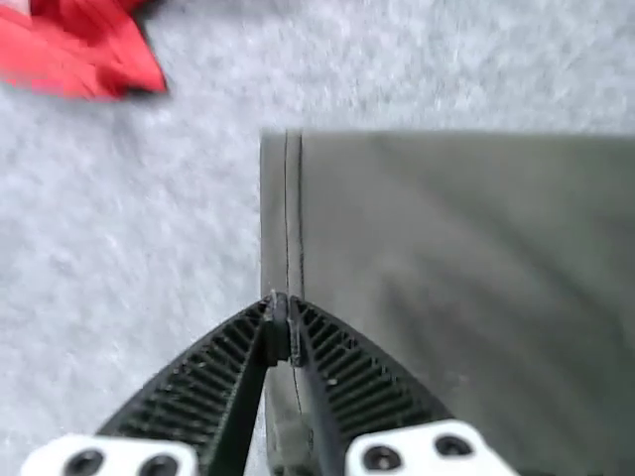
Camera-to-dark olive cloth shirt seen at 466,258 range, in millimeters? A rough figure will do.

191 millimeters

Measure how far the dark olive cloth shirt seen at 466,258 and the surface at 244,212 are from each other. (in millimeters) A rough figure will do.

101 millimeters

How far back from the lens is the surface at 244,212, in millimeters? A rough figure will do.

213 millimeters

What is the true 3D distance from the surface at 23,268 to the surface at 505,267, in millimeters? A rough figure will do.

227 millimeters

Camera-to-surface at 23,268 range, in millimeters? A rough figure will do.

227 millimeters

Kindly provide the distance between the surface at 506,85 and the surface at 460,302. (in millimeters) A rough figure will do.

101 millimeters

